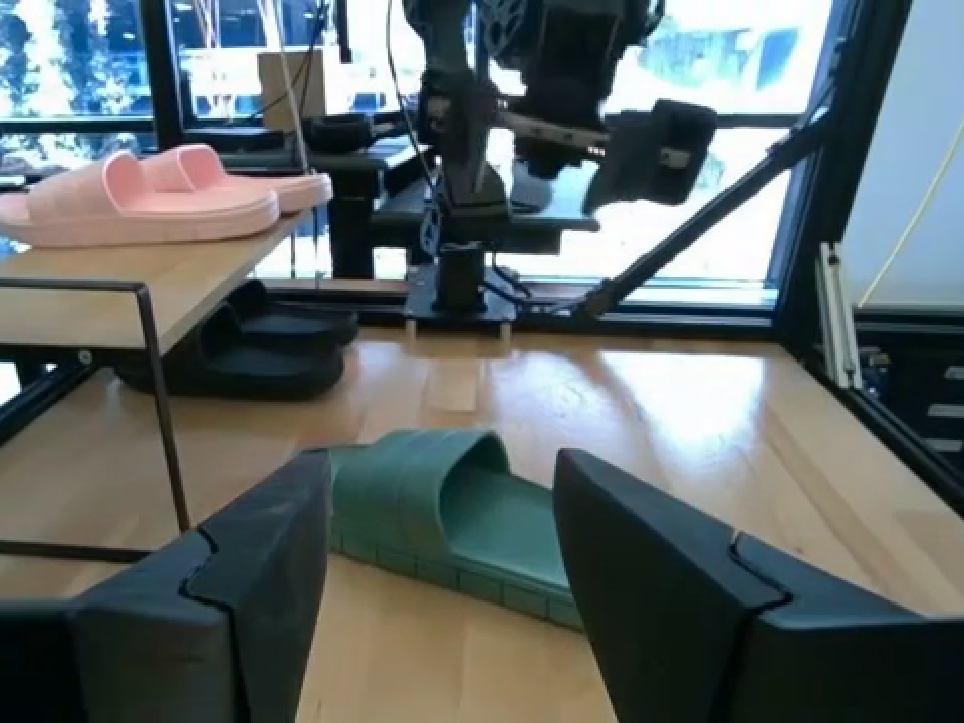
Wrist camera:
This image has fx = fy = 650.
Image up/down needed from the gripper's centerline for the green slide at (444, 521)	Down.
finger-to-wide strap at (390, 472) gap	27.8 centimetres.
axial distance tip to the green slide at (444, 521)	23.8 centimetres.
